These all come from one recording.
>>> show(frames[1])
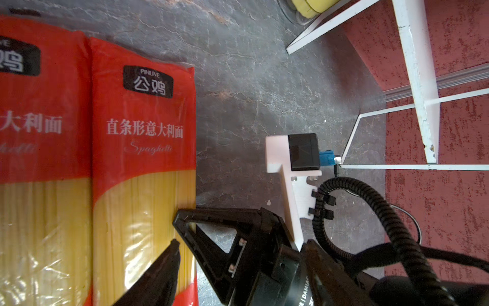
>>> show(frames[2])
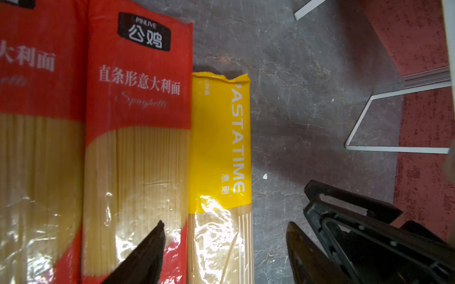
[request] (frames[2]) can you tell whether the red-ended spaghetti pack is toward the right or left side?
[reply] Left
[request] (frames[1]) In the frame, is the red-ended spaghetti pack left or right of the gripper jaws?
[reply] Left
